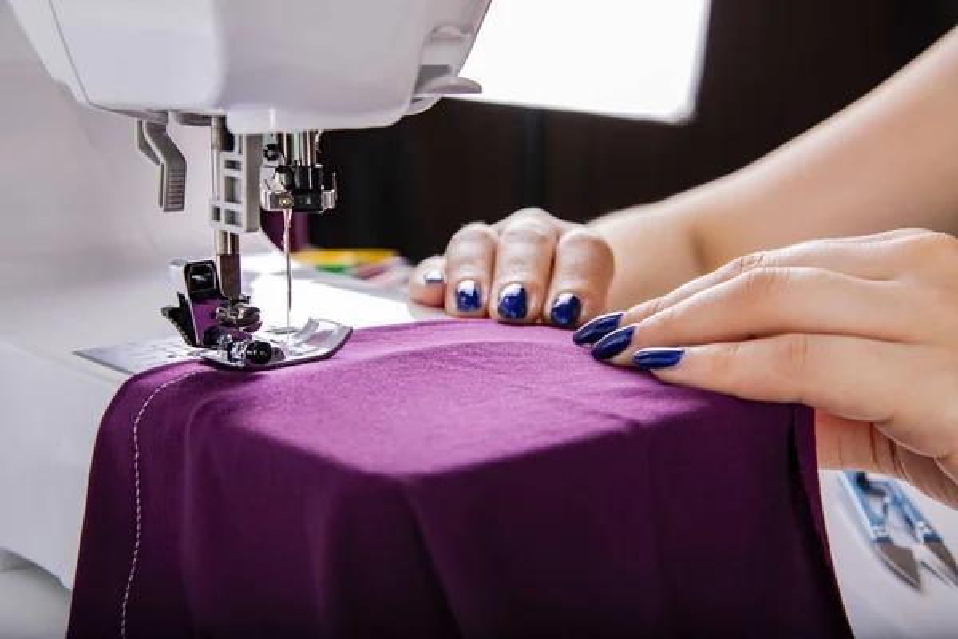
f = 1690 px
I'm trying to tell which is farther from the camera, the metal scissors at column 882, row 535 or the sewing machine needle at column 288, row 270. The metal scissors
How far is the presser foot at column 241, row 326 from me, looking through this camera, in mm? 385 millimeters
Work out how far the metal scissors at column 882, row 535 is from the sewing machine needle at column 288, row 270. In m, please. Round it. 0.18 meters
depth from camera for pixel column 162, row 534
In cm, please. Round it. 35 centimeters
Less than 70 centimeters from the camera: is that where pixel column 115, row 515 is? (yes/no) Yes
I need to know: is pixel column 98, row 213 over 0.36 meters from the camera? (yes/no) Yes
